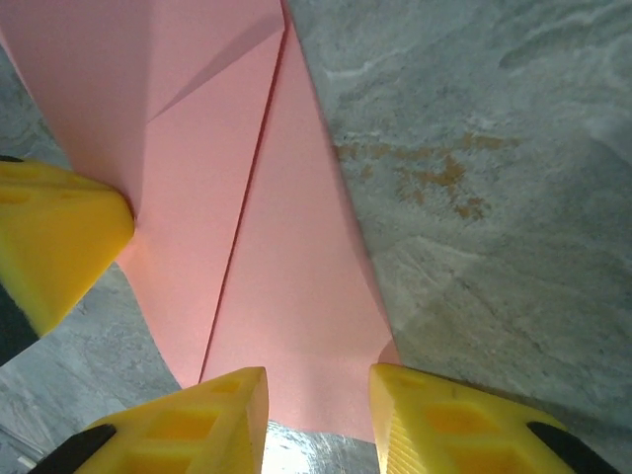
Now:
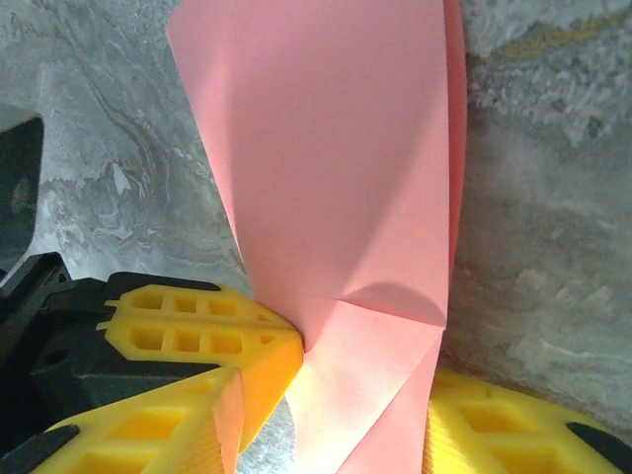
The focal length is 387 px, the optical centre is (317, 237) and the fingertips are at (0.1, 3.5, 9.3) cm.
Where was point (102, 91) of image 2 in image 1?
out of view
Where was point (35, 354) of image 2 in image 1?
out of view
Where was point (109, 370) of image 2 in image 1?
out of view
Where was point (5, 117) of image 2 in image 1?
out of view
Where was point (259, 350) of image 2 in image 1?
[53, 202]
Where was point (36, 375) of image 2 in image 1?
out of view
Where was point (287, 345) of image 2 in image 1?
[99, 202]
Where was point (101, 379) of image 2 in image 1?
out of view
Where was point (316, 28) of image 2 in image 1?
out of view
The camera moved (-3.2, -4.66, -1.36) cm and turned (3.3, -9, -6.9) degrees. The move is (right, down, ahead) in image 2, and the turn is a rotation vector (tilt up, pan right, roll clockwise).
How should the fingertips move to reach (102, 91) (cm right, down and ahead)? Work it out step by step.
Same point in image 1: out of view, so can't triangulate
Depth by eye ≈ 19.9 cm
Right of the camera ≈ -11.2 cm
Down from the camera ≈ -7.6 cm
Offset = (right, down, depth) - fingertips = (-11.2, -7.6, 19.9) - (0.1, 3.5, 9.3) = (-11.3, -11.1, 10.6) cm
If I closed now, would that point be between the fingertips? no
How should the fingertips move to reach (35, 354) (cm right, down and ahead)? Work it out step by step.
Same point in image 1: out of view, so can't triangulate
Depth by eye ≈ 10.9 cm
Right of the camera ≈ -8.1 cm
Down from the camera ≈ 3.3 cm
Offset = (right, down, depth) - fingertips = (-8.1, 3.3, 10.9) - (0.1, 3.5, 9.3) = (-8.2, -0.2, 1.6) cm
If I closed now, would that point be between the fingertips? no
